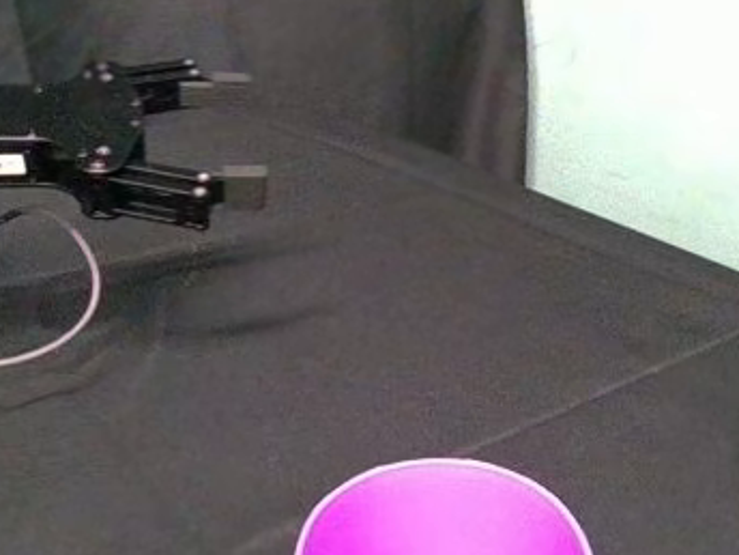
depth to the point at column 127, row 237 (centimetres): 55.6
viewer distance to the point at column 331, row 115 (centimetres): 83.9
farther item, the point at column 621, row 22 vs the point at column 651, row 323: point at column 621, row 22
